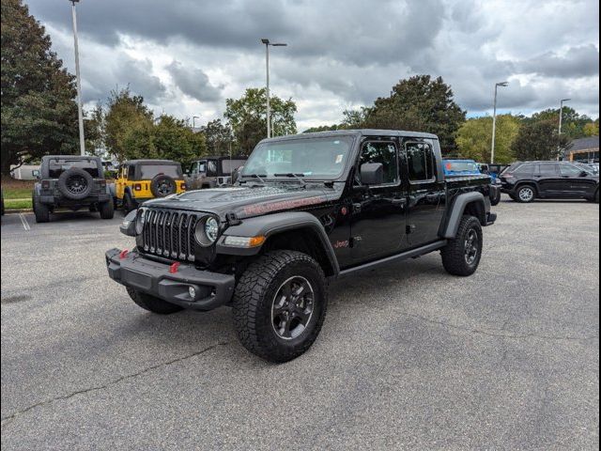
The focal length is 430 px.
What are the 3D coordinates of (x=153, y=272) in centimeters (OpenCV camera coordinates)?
(-110, 35, 323)

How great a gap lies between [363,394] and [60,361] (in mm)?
2277

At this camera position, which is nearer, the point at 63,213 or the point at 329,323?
the point at 329,323

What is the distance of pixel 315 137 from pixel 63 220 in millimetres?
9851

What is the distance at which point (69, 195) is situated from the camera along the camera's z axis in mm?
8922

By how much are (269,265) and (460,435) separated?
164 cm

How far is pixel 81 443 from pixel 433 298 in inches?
146

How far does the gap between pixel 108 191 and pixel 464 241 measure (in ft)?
32.4

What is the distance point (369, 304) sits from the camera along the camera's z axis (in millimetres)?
4672

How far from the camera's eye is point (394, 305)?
15.2ft

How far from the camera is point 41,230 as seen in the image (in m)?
9.57

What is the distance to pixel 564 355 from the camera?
11.2 feet

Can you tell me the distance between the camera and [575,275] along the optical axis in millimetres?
5918

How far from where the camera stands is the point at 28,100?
0.98 metres

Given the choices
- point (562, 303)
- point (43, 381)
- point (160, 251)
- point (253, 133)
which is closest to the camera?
point (43, 381)

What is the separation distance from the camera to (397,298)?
4.90m

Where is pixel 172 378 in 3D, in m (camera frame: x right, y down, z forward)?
(-0.91, 1.09, 3.09)

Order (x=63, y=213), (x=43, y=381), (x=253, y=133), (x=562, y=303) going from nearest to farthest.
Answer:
(x=43, y=381), (x=562, y=303), (x=63, y=213), (x=253, y=133)

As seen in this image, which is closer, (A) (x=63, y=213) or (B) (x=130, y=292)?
(B) (x=130, y=292)

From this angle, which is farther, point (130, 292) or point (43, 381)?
point (130, 292)

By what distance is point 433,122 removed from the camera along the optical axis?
50.0 m

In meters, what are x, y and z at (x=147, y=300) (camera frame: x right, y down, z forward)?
(-1.45, 0.71, 4.13)

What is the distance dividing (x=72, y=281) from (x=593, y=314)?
6.02m
